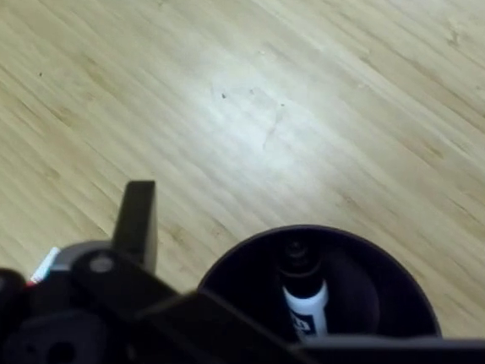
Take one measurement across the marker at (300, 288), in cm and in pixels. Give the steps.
Actual size ≈ 1.6 cm
Edges: (283, 292), (325, 283)
Size in pixels = √((325 - 283)² + (292 - 283)²) = 43 px
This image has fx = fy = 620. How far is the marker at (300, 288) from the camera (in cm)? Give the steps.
Distance = focal length · actual size / size in pixels = 620 · 1.6 / 43 = 23.1 cm
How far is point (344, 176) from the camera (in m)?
0.33
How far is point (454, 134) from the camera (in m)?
0.33
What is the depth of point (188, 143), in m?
0.35
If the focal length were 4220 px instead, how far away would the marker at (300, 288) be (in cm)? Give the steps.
Distance = focal length · actual size / size in pixels = 4220 · 1.6 / 43 = 157.0 cm
